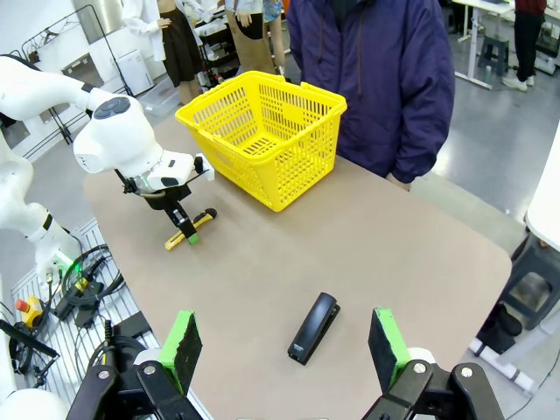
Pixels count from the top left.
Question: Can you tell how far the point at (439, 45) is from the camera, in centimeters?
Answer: about 52.3 centimeters

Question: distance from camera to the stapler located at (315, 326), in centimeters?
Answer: about 47.1 centimeters

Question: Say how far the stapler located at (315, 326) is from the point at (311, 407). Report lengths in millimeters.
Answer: about 131 millimeters

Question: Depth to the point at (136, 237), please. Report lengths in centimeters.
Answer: about 74.2 centimeters

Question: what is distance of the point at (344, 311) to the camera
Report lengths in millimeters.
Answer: about 526 millimeters

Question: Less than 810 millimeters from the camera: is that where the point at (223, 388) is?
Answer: yes

